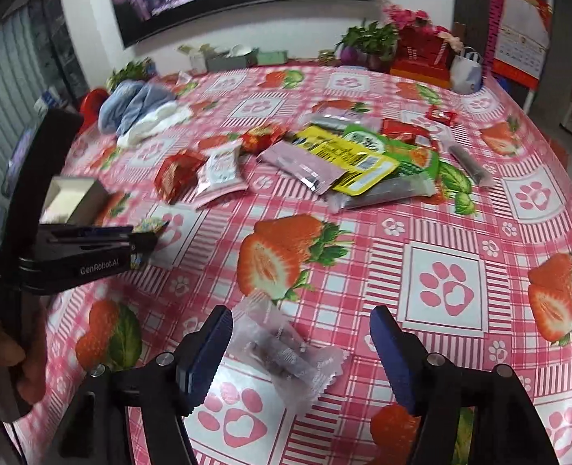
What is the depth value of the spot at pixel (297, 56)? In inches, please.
50.4 in
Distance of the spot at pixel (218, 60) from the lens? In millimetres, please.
1270 mm
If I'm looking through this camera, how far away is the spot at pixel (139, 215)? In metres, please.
0.245 m
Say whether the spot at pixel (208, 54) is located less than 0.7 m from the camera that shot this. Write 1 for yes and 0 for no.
0
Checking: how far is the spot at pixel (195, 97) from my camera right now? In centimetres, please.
43.8 cm
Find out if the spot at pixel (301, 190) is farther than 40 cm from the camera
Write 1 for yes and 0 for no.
0
